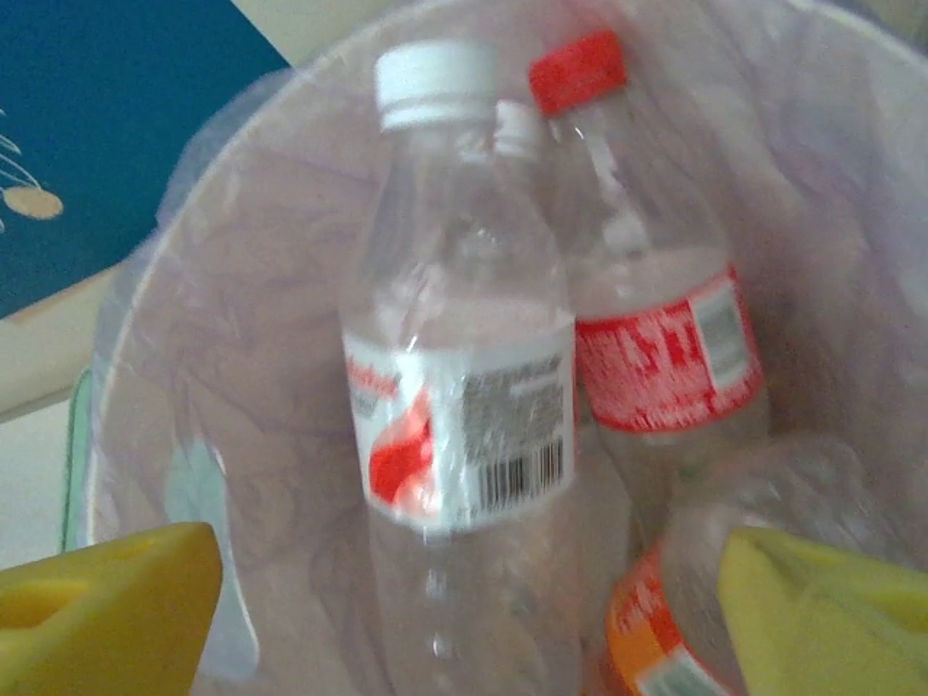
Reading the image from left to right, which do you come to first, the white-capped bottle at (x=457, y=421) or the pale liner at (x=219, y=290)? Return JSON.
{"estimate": "the pale liner"}
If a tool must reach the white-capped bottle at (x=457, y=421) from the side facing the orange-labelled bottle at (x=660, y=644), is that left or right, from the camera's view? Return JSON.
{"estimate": "right"}
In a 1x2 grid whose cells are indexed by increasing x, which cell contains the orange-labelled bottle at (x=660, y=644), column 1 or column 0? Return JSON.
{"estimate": "column 1"}
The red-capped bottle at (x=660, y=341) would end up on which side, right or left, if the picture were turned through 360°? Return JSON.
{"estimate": "right"}
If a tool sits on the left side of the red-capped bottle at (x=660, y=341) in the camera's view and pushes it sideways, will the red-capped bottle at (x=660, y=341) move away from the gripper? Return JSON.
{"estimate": "yes"}
